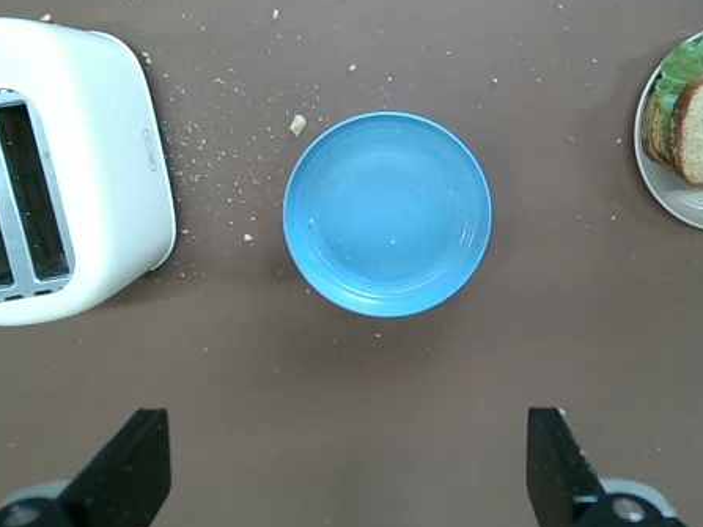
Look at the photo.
Alignment to the white toaster at pixel column 25, row 120, two components please: lateral and vertical.
Options: 25.3 cm right, 8.9 cm up | 25.3 cm right, 8.9 cm down | 25.3 cm left, 8.9 cm up | 25.3 cm left, 8.9 cm down
Answer: 25.3 cm left, 8.9 cm up
The blue plate at pixel column 389, row 203 closer than 70 cm to the fingertips?
Options: No | Yes
Answer: Yes
